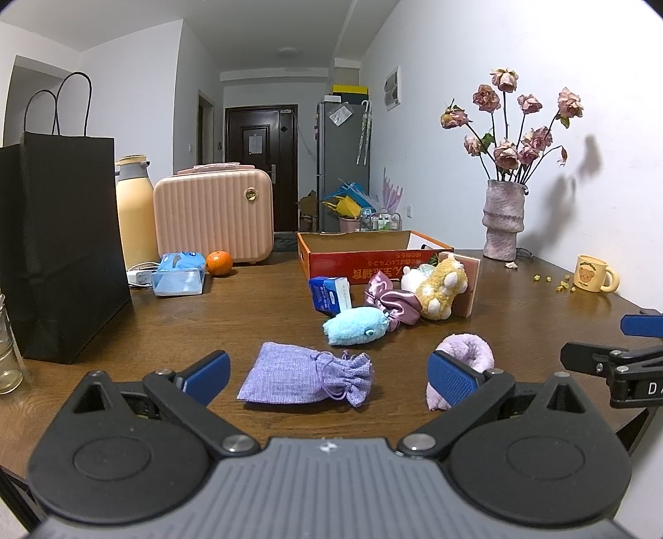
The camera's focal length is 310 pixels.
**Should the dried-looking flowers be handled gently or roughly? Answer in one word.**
Gently

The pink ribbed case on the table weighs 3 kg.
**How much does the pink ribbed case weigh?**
3 kg

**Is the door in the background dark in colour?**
Yes, it's dark brown.

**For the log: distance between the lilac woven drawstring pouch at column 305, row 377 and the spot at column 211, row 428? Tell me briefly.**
Estimated: 0.24 m.

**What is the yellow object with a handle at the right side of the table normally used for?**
It is a mug, normally used for drinking beverages.

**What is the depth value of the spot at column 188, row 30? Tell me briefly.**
It's 2.23 m away.

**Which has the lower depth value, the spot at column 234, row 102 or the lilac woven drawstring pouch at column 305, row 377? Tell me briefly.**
The lilac woven drawstring pouch at column 305, row 377 is in front.

